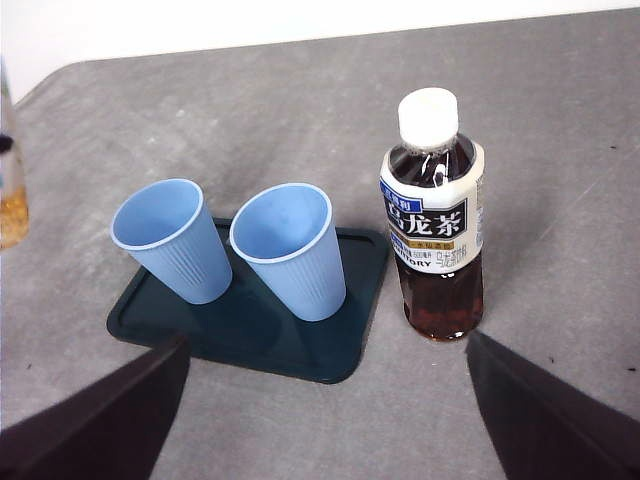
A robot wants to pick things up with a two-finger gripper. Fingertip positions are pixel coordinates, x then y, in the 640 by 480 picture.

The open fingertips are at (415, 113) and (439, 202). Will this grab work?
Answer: Yes

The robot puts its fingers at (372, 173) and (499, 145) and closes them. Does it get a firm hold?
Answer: Yes

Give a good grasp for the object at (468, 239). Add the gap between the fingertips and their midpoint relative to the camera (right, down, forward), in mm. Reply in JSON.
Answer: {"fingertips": [[365, 169], [505, 148]], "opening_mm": 76, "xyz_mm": [59, -44, 252]}

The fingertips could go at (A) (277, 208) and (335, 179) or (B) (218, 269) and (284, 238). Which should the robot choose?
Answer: B

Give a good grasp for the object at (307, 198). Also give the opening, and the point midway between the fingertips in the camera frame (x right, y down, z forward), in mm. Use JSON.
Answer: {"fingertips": [[238, 258], [344, 231]], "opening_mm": 90, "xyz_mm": [-30, 6, 368]}

